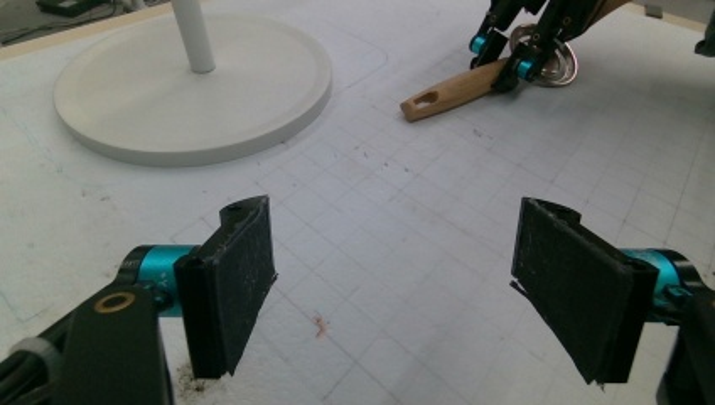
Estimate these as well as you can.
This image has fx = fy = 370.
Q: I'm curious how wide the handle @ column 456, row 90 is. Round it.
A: approx. 2 cm
